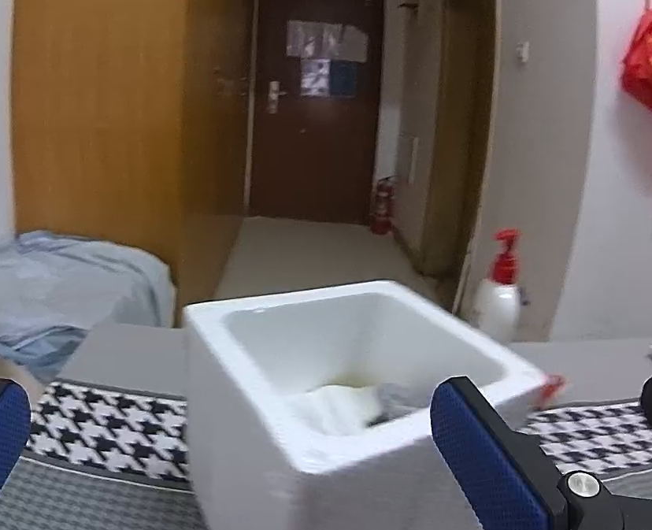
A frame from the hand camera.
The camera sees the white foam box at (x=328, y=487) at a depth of 0.20 meters.
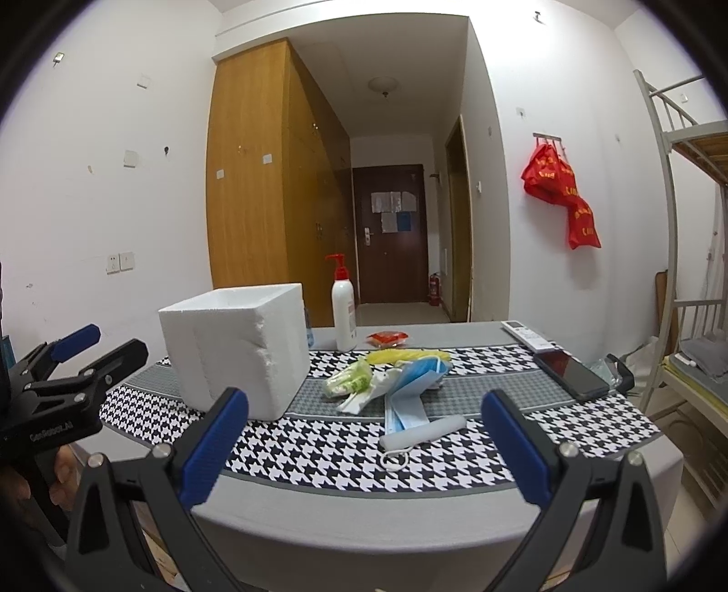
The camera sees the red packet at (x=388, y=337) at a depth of 0.58 meters.
